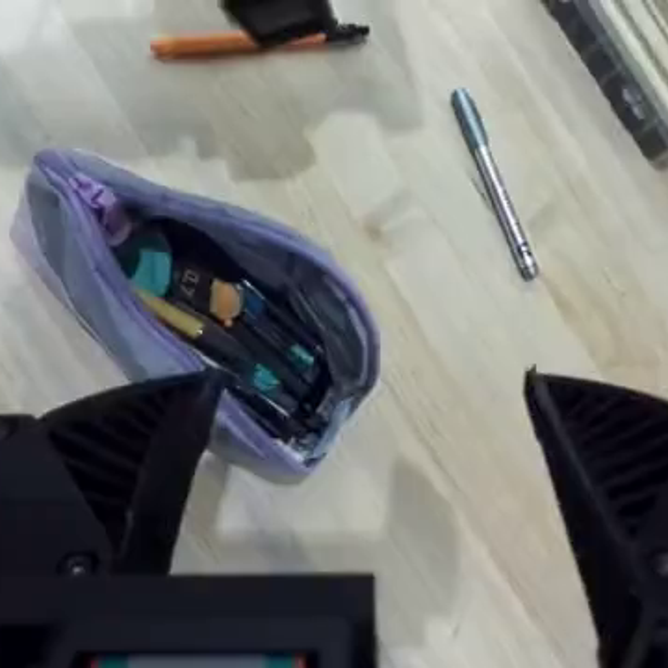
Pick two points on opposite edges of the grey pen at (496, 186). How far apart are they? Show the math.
Physical span ≈ 14.3 cm
Endpoints: (457, 90), (533, 277)
Span in the image = √((533 − 457)² + (277 − 90)²) = 202 px
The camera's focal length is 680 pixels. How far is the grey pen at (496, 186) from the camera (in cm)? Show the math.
Depth = focal length × physical span ÷ span in the image = 680 × 14.3 ÷ 202 = 48.1 cm
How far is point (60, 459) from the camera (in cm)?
13.6
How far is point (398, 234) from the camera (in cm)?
45.2
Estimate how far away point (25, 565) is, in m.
0.109
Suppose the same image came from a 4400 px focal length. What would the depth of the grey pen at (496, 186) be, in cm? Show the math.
Depth = focal length × physical span ÷ span in the image = 4400 × 14.3 ÷ 202 = 311.5 cm
